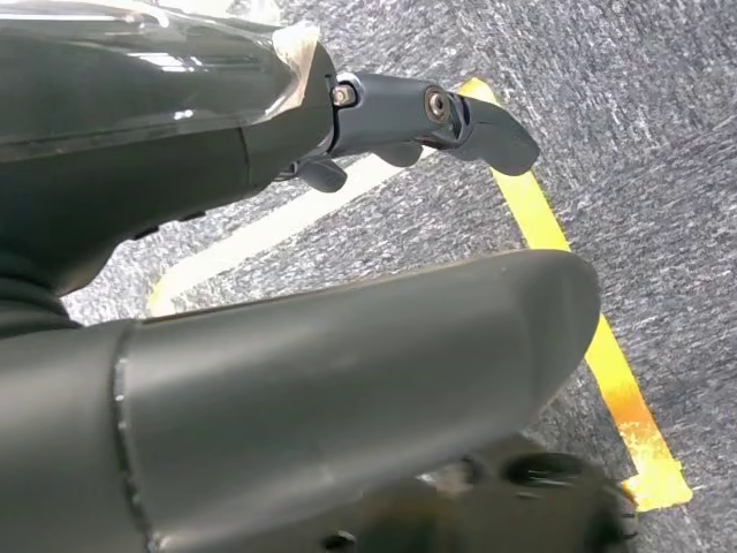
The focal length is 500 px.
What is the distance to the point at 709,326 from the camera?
20.3cm

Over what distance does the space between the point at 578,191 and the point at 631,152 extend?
1.06 inches

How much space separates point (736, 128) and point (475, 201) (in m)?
0.112

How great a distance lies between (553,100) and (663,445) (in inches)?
6.52

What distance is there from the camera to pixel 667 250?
0.205m

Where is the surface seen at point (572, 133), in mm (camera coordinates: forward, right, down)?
(213, 91, -64)

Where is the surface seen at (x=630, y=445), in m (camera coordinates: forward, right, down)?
(0.222, 0.124, 0.080)

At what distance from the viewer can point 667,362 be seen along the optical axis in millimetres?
211

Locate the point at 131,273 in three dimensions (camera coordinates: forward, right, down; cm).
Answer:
(31.1, -14.1, -0.2)

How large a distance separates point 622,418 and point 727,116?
13.9 cm

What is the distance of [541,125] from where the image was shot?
0.217 m

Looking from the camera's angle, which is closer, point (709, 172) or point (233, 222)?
point (709, 172)

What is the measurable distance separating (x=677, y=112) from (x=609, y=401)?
0.131 meters

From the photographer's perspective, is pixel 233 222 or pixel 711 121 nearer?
pixel 711 121

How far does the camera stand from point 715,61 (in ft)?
0.623

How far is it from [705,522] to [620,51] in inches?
8.52

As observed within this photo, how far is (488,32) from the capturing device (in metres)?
0.220

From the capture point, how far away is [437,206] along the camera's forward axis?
9.40 inches

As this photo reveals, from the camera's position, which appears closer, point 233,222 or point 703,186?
point 703,186

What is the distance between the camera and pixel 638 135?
203 millimetres

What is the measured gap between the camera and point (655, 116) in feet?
0.657
